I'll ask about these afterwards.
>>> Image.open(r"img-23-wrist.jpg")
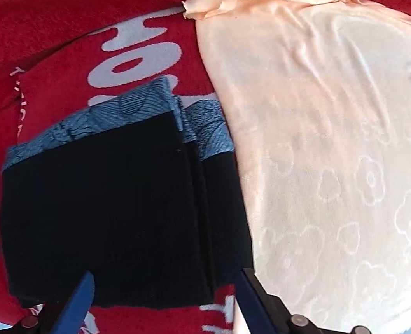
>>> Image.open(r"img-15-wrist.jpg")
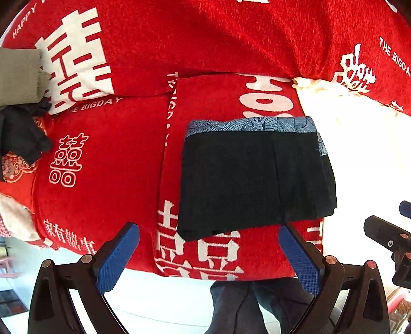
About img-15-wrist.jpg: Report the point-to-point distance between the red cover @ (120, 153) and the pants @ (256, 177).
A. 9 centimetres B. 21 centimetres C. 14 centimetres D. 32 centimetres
D
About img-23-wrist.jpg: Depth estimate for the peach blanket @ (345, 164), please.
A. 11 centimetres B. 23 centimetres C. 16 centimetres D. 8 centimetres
B
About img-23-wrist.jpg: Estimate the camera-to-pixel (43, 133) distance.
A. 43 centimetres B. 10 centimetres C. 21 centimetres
C
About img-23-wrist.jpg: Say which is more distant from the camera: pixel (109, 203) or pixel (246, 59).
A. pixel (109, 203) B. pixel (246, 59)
B
